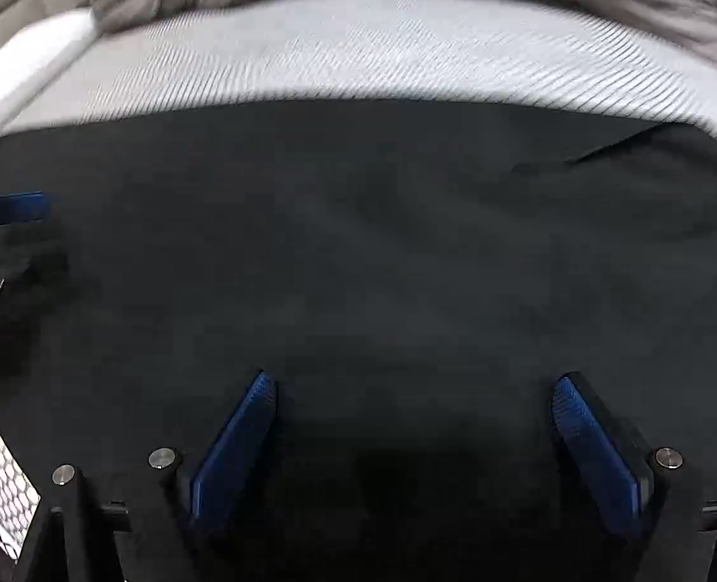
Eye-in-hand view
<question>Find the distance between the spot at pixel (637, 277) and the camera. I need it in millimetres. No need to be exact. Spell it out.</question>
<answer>One hundred thirty-three millimetres</answer>
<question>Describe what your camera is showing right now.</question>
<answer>My black gripper fingers with blue pads are over a large piece of black fabric, with a pale striped or ribbed surface beyond its far edge.</answer>
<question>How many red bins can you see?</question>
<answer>None.</answer>
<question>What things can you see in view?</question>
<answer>Black fabric, a pale ribbed surface, and black gripper fingers with blue pads.</answer>
